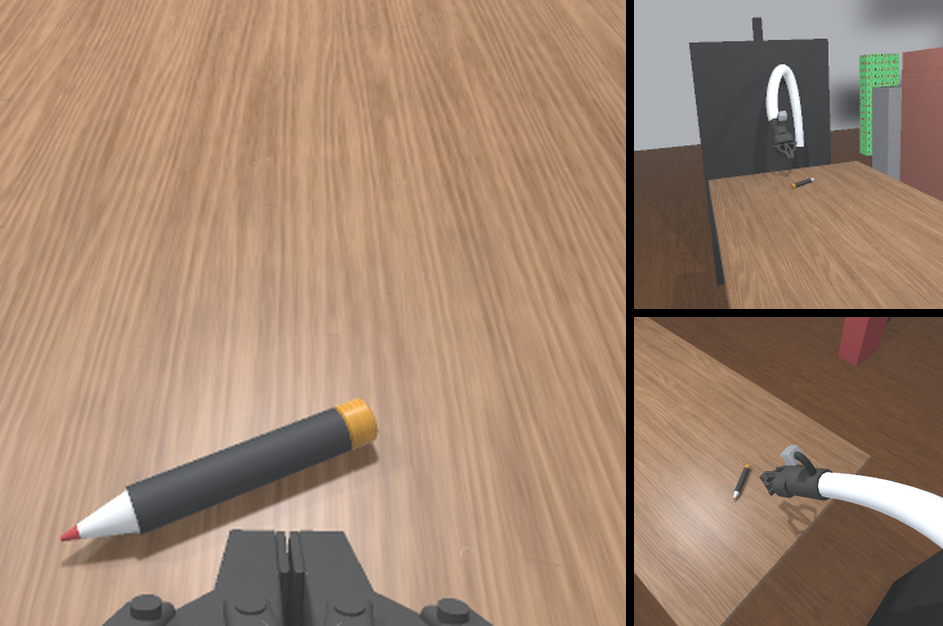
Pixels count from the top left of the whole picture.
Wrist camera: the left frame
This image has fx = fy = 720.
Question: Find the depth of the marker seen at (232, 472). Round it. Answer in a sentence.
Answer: In camera coordinates, the marker seen at (232, 472) has a depth of 23cm.

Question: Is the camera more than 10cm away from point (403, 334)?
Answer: Yep.

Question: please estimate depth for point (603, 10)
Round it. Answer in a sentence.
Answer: The range from the camera to point (603, 10) is 53cm.

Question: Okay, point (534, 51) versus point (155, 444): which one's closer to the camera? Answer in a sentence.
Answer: For point (534, 51) versus point (155, 444), closer to the camera is point (155, 444).

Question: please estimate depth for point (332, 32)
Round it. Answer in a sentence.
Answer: The camera is separated from point (332, 32) by 50cm.

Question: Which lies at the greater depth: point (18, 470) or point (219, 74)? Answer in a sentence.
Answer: Of point (18, 470) and point (219, 74), the more remote from the camera is point (219, 74).

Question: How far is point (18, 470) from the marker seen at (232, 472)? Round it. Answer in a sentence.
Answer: Measured in 3D, the distance from point (18, 470) to the marker seen at (232, 472) is 8cm.

